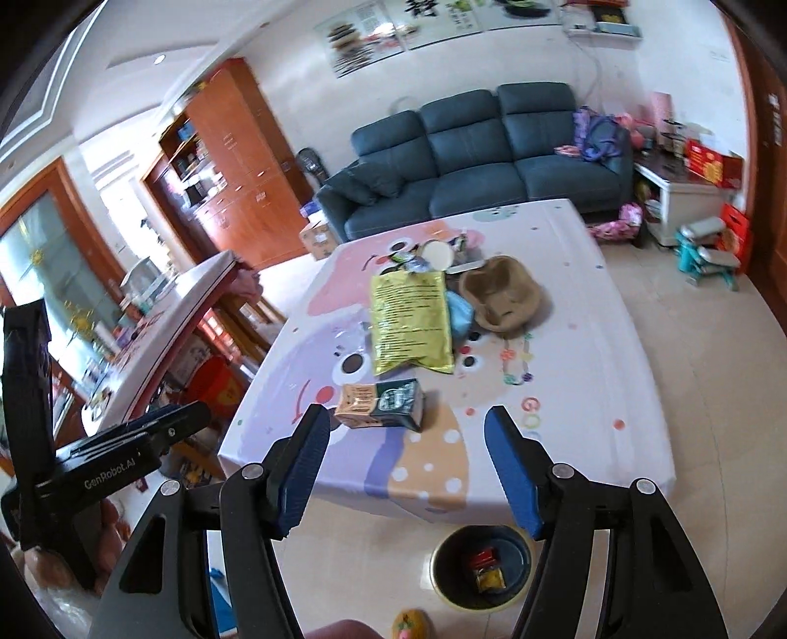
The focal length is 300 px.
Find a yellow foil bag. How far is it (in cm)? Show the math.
Location: (410, 322)
Edge pixels: (409, 272), (412, 365)
Size in the image = sqrt((412 - 409)^2 + (365 - 272)^2) = 93 px
Real size: about 15.0 cm
Depth = focal length * real size / size in the image = 300 * 15.0 / 93 = 48.4 cm
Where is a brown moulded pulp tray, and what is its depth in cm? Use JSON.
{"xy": [501, 295], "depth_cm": 50.6}
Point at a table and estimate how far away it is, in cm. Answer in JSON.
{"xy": [590, 374], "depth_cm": 36.5}
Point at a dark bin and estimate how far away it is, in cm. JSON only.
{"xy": [484, 566], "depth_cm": 71.4}
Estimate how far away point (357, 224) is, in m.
2.163
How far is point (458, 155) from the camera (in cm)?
213.5
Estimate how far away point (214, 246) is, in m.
3.609
